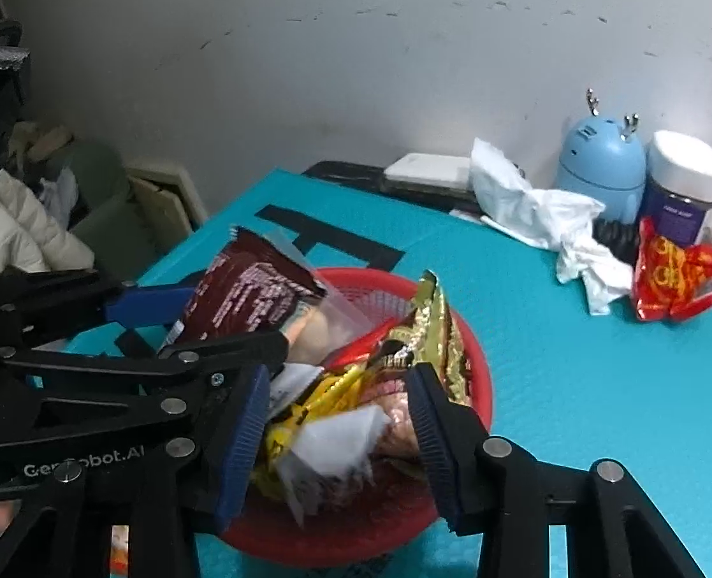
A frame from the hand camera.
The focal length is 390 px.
**Question:** Guess how far pixel (x=430, y=308) is from the lens.
**Answer:** About 7.5 inches

**Question:** Guess how far pixel (x=295, y=378) is from the lens.
**Answer:** About 8.0 inches

**Question:** Guess how far pixel (x=282, y=515) is from the lens.
**Answer:** About 7.0 inches

**Question:** Guess how far pixel (x=549, y=33) is from the lens.
**Answer:** About 10.4 inches

**Question:** Guess how far pixel (x=506, y=169) is from the lens.
**Answer:** About 12.3 inches

